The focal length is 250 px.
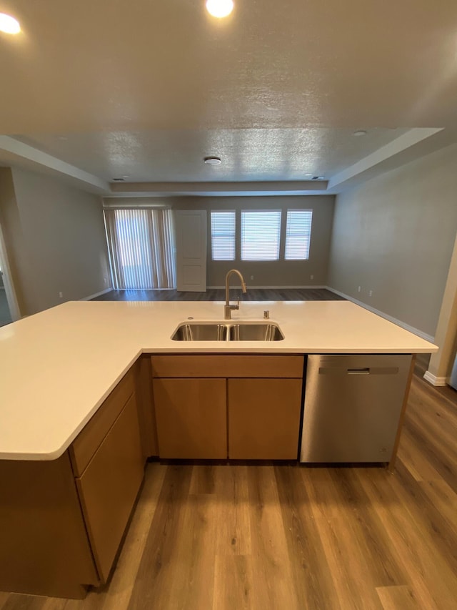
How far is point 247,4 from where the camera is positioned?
3.71 feet

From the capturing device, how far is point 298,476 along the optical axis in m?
1.54

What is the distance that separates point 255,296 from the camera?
20.4 feet

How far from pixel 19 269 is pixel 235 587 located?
517 centimetres

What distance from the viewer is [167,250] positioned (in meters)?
6.85

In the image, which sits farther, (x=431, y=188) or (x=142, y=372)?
(x=431, y=188)

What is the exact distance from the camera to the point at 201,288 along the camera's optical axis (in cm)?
682

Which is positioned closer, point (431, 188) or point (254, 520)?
point (254, 520)

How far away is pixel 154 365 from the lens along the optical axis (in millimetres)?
1354

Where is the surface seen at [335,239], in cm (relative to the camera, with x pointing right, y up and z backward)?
(287, 175, -656)

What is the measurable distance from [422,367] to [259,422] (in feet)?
8.17

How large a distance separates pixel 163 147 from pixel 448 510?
4.66 meters

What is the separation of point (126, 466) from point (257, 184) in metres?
5.99

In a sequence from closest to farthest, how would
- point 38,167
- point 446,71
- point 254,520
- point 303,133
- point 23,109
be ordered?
1. point 254,520
2. point 446,71
3. point 23,109
4. point 303,133
5. point 38,167

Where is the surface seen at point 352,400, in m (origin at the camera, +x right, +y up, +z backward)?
(0.71, -0.55, -1.41)

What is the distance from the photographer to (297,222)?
676 cm

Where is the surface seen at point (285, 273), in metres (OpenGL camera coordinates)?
(1.66, 0.91, -7.09)

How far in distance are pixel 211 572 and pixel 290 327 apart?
4.10 ft

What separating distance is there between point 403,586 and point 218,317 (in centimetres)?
156

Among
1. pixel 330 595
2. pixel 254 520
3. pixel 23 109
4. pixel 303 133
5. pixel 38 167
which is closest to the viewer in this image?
pixel 330 595

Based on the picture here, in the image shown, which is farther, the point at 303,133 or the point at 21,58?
the point at 303,133

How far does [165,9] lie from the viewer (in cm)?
116

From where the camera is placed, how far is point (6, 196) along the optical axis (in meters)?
4.01
